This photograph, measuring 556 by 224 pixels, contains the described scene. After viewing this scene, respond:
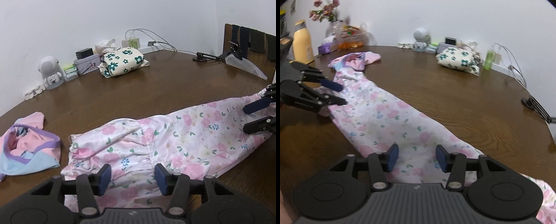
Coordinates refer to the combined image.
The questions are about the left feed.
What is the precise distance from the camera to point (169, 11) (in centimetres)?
71.5

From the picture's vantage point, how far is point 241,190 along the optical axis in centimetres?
12.4

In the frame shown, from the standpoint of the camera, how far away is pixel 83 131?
257mm

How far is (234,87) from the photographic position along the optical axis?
32.4 cm

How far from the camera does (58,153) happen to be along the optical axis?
20.6 cm

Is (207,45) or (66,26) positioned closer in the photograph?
(66,26)

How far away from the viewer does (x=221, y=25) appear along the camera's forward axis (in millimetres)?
964

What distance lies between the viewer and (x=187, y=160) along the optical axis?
0.163 meters

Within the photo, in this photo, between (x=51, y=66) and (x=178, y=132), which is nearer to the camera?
(x=178, y=132)

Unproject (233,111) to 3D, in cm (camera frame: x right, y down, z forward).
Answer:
(15.6, -0.6, 20.9)

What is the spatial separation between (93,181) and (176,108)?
0.709 ft

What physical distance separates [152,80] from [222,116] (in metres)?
0.232

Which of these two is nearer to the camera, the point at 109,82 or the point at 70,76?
the point at 109,82

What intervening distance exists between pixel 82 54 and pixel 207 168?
57.9 centimetres

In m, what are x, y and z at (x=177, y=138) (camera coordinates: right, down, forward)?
(0.051, 0.033, 0.185)

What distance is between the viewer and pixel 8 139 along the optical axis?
21.0cm

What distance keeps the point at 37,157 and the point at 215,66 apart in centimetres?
56.6
